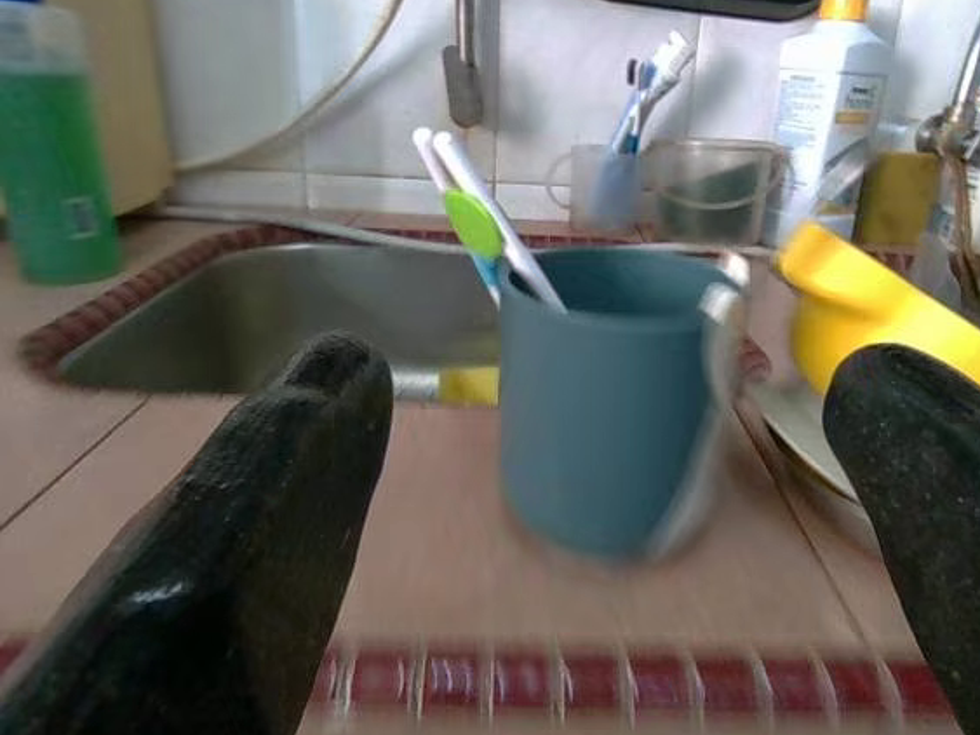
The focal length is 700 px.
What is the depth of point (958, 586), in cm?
7.3
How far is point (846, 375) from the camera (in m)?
0.098
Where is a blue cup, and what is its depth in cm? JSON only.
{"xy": [611, 394], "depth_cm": 20.8}
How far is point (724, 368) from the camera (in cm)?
21.3
